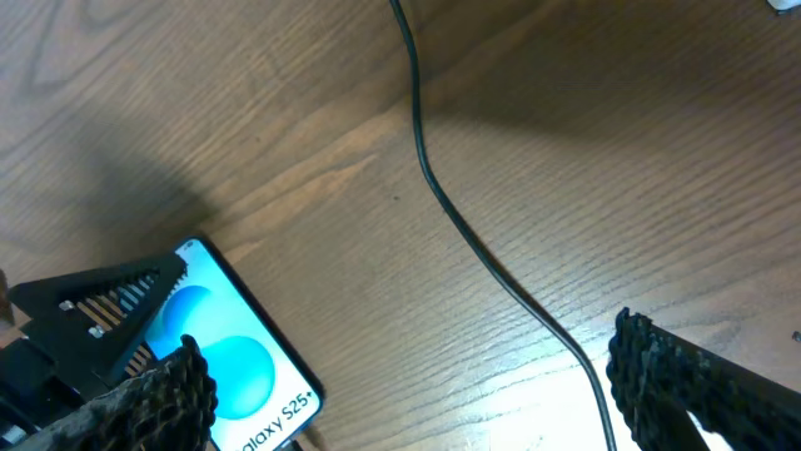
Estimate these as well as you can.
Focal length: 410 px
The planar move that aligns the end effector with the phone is 9.0 centimetres to the left and 15.0 centimetres down.
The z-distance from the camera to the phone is 28.2 centimetres.
